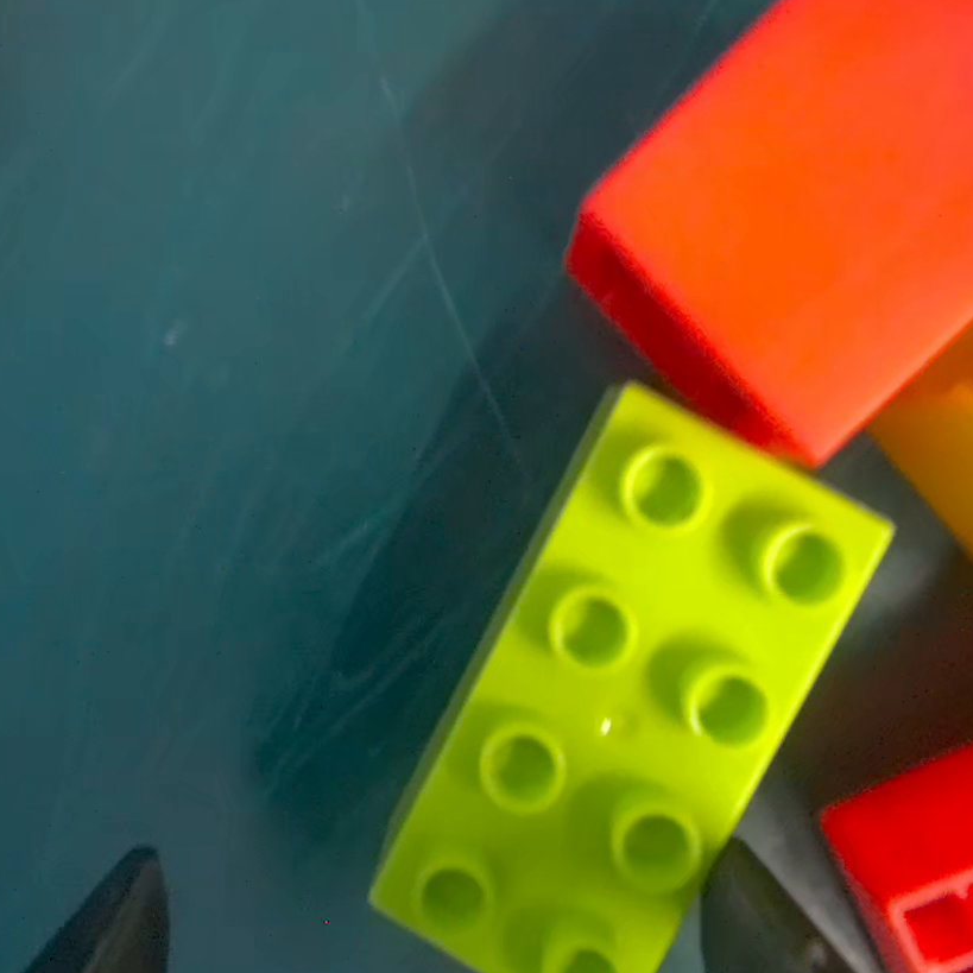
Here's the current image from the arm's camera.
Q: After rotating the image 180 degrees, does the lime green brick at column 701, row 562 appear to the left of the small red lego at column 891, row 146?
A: no
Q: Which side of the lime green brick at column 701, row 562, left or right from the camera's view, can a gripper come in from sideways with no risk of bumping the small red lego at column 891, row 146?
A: left
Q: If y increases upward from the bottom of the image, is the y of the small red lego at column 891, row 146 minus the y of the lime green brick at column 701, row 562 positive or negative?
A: positive
